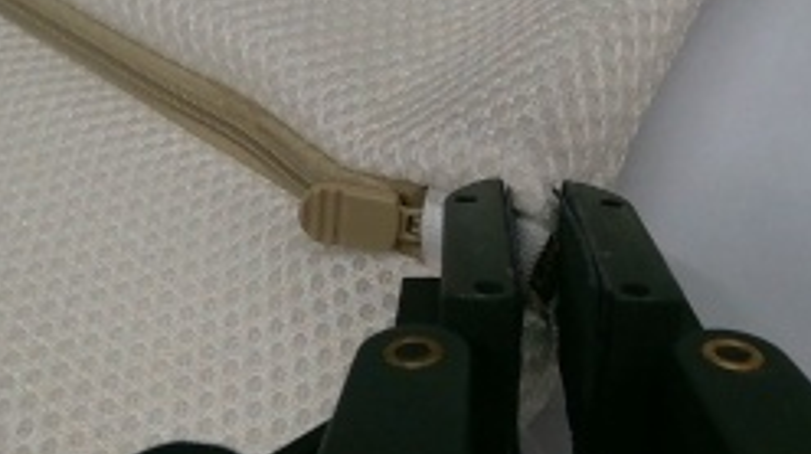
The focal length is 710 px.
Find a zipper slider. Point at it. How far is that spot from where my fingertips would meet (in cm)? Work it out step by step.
Where the fingertips would meet: at (525, 256), depth: about 11.2 cm
Zipper slider: at (351, 217), depth: about 10.3 cm
Ahead = object depth - fingertip depth = 10.3 - 11.2 = -0.9 cm
Right of the fingertips: about -2.6 cm
Down from the fingertips: about -0.6 cm
Total distance = sqrt(ahead^2 + right^2 + down^2) = sqrt((-0.9)^2 + (-2.6)^2 + (-0.6)^2) = 2.8 cm
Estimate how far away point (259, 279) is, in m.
0.11
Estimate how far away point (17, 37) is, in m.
0.16
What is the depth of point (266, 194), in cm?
12.3
